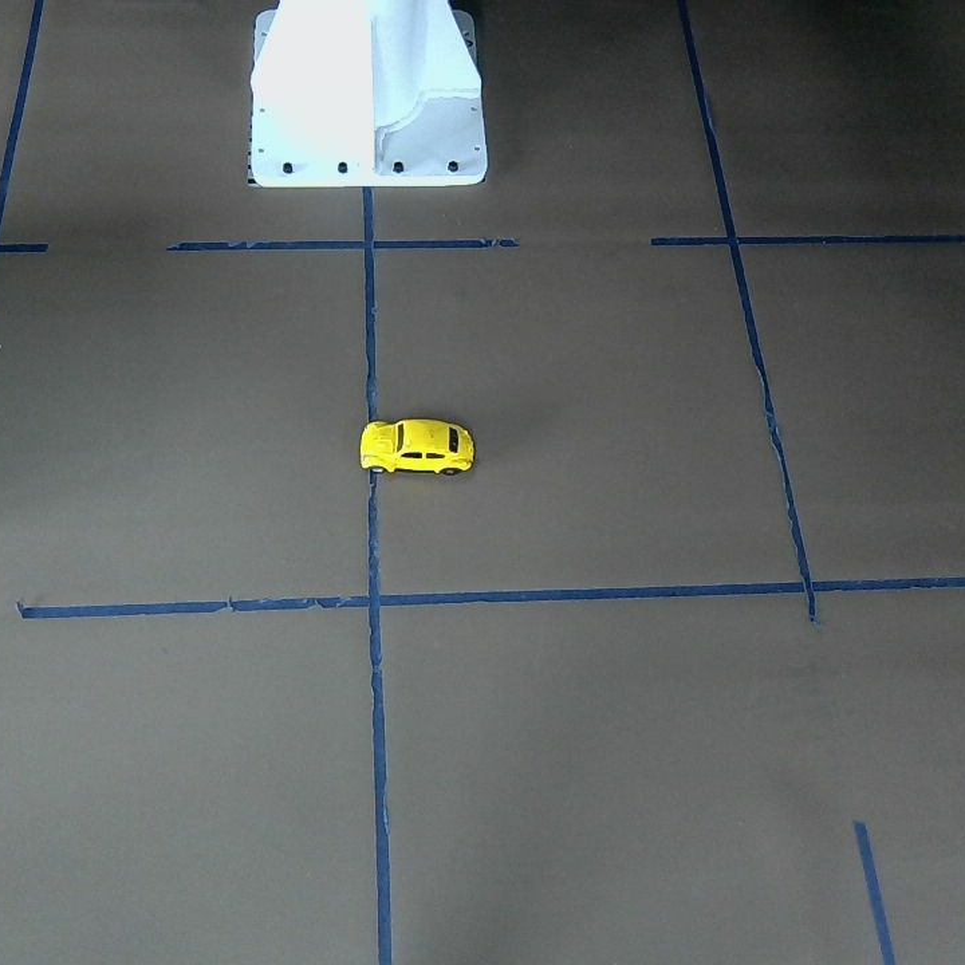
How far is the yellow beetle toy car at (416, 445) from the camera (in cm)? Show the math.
Edges: (358, 445), (473, 445)
Actual span ~ 10.9 cm
Apparent span = 473 - 358 = 115 px
Focal length ~ 930 px
Distance = focal length * actual span / apparent span = 930 * 10.9 / 115 = 88.1 cm
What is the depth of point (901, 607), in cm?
85.3
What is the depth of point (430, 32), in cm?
99.1
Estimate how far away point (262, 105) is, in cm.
105.6
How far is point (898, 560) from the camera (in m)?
0.873
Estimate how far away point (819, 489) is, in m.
0.896
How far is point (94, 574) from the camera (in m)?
0.833
